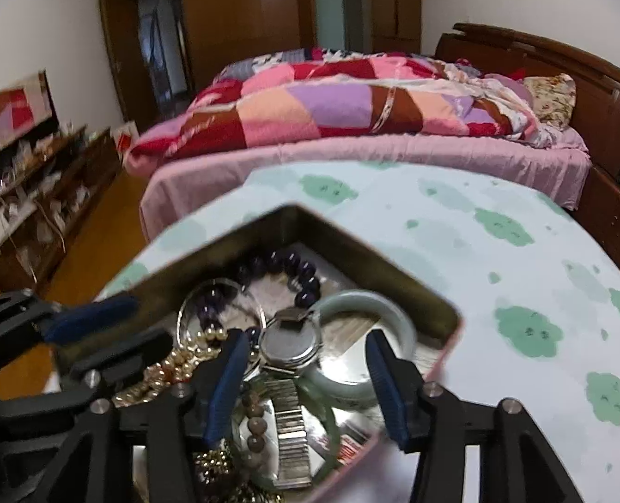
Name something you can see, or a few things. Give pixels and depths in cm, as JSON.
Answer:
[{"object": "silver watch", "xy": [288, 345], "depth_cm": 14.2}, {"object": "open metal tin", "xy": [443, 314], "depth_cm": 14.3}]

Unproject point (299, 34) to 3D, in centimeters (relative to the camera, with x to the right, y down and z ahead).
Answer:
(-9.3, -235.6, 240.5)

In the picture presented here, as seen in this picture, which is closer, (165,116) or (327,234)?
(327,234)

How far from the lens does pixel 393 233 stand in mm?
242

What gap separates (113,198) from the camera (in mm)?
1581

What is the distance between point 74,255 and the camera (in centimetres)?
118.1

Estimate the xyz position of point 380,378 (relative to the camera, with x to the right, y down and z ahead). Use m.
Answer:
(0.025, 0.044, 0.091)

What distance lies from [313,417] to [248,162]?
0.694 metres

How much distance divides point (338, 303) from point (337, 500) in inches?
4.72

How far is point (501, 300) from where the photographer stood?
0.183 metres

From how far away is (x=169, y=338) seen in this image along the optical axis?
4.66 inches

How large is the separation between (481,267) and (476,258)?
0.035 feet

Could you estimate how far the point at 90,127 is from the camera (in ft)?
6.109

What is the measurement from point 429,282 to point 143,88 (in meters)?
4.044

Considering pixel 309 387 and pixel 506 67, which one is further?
pixel 506 67

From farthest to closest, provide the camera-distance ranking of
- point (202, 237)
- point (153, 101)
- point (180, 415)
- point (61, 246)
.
1. point (153, 101)
2. point (61, 246)
3. point (202, 237)
4. point (180, 415)

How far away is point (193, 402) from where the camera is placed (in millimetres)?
69

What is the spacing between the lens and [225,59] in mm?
2446
